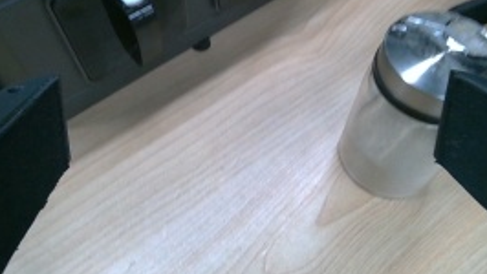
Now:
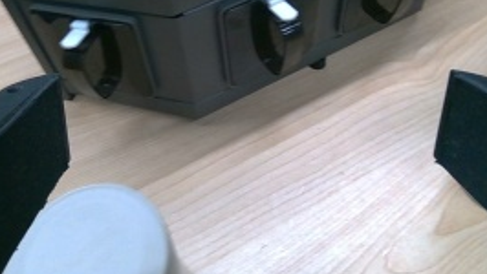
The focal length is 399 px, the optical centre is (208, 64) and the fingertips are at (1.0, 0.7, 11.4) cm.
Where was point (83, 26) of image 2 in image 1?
out of view
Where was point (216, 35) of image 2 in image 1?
[53, 28]
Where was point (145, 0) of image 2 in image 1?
out of view
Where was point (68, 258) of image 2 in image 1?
out of view
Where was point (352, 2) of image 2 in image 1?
out of view
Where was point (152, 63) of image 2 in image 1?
out of view
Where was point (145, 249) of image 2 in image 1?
out of view
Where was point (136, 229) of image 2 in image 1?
out of view
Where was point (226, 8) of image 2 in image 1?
out of view
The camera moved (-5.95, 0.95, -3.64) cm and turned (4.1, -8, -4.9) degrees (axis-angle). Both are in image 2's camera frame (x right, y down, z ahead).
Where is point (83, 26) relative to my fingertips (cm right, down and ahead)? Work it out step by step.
In image 1: out of view, so can't triangulate
Depth by eye: about 27.3 cm
Right of the camera = (x - centre x) * depth / focal length = (83 - 208) * 27.3 / 399 = -8.6 cm
Down from the camera = (y - centre y) * depth / focal length = (26 - 64) * 27.3 / 399 = -2.6 cm
Offset = (right, down, depth) - fingertips = (-8.6, -2.6, 27.3) - (1.0, 0.7, 11.4) = (-9.6, -3.3, 15.9) cm
Would the fingertips close on that exact spot? no
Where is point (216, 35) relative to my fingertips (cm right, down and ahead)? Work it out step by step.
In image 1: (53, 28)
Lens distortion: small
Without the rotation = (53, 28) rotated by (-4.1, 8, 4.9) degrees = (117, 47)
Disparity in x = 117 - 216 = -99 px
Pixels from centre = 117 - 208 = -91 px
Depth = (focal length * move right - pixels from centre * move ahead) / disparity = (399 * (-5.95) - (-91) * (-3.64)) / (-99) = (-2374.05 - 331.24) / (-99) = -2705.29 / (-99) = 27.3 cm
Right of the camera = (x - centre x) * depth / focal length = (216 - 208) * 27.3 / 399 = 0.5 cm
Down from the camera = (y - centre y) * depth / focal length = (35 - 64) * 27.3 / 399 = -2.0 cm
Offset = (right, down, depth) - fingertips = (0.5, -2.0, 27.3) - (1.0, 0.7, 11.4) = (-0.5, -2.7, 15.9) cm
Would the fingertips close on that exact spot? no
